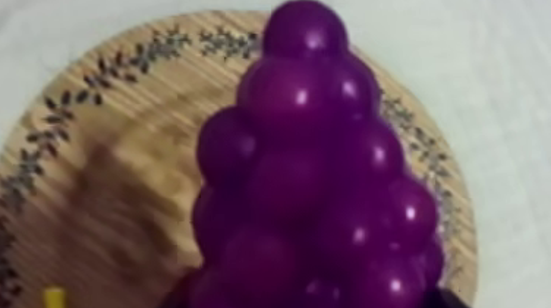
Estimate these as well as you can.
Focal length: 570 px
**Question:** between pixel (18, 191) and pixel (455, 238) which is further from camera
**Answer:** pixel (455, 238)

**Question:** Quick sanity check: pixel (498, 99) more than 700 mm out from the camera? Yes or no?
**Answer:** no

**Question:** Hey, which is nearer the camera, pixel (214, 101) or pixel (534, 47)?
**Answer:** pixel (214, 101)

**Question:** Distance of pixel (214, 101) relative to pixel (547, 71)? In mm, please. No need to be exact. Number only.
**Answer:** 282

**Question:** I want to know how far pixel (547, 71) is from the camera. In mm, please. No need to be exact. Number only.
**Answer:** 440

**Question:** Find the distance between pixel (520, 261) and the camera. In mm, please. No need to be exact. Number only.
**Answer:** 399

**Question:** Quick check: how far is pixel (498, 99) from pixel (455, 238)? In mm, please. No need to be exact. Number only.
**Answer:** 122

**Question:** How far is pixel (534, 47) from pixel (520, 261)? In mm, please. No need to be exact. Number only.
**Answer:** 181

